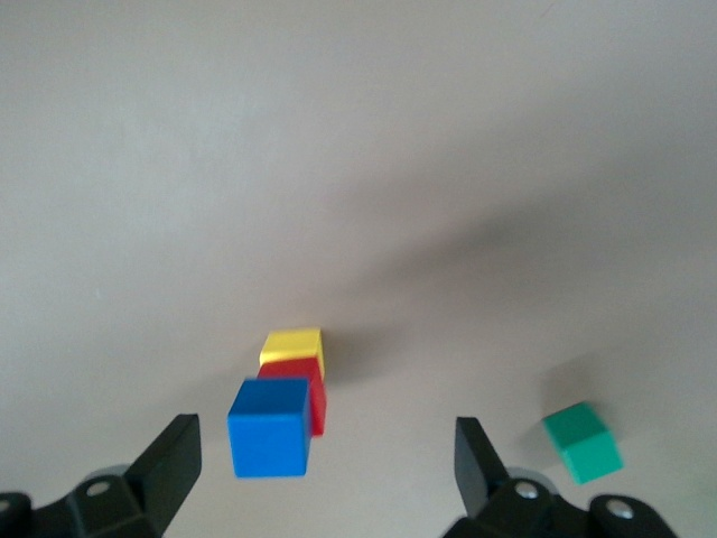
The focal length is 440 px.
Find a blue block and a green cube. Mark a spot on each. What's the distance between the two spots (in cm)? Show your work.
Blue block: pixel (270, 414), depth ≈ 28.2 cm
Green cube: pixel (584, 442), depth ≈ 41.2 cm
Offset in the image plane ≈ 28.2 cm
Depth offset = 41.2 - 28.2 = 13.0 cm
Distance = √(offset in the image plane² + depth offset²) = √(28.2² + 13.0²) = 31.1 cm
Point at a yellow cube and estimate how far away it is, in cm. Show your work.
Pixel: (297, 342)
Edges: (261, 352), (322, 352)
Span in pixels = 322 - 261 = 61 px
True span ≈ 5.3 cm
Depth = focal length · true span / span in pixels = 440 · 5.3 / 61 = 38.2 cm
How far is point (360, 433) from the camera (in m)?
0.46
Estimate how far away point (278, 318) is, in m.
0.41
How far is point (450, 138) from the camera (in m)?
0.37
